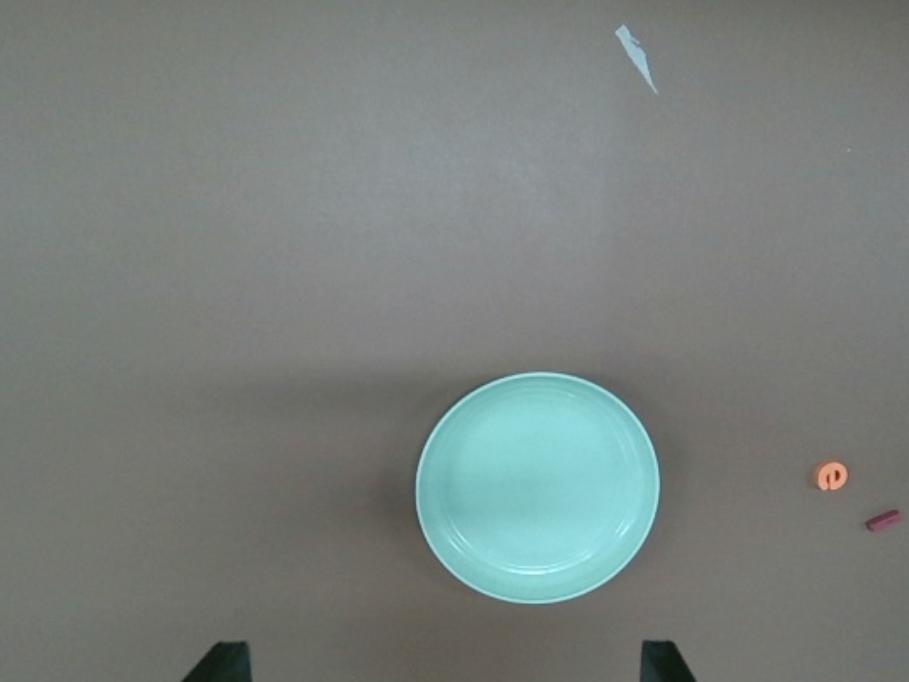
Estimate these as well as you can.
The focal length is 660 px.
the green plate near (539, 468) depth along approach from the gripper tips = 38.6 cm.
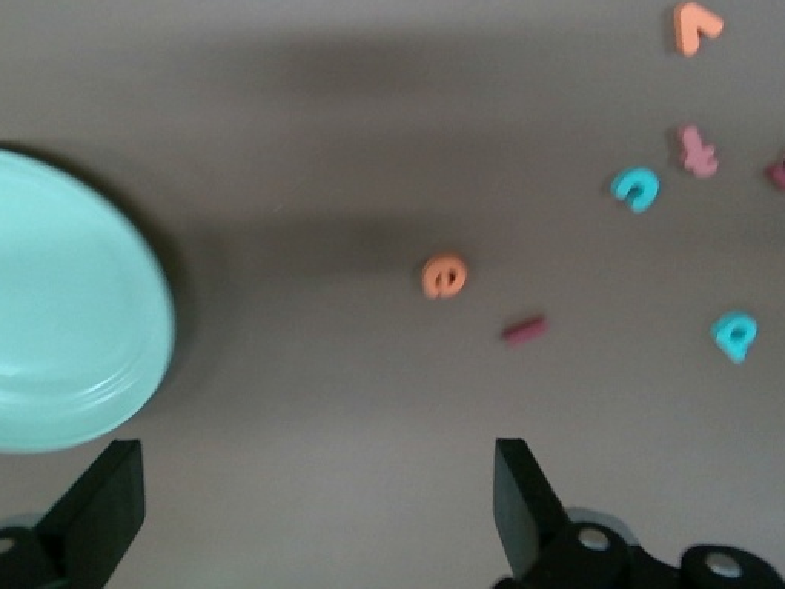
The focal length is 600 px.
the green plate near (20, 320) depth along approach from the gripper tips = 18.9 cm.
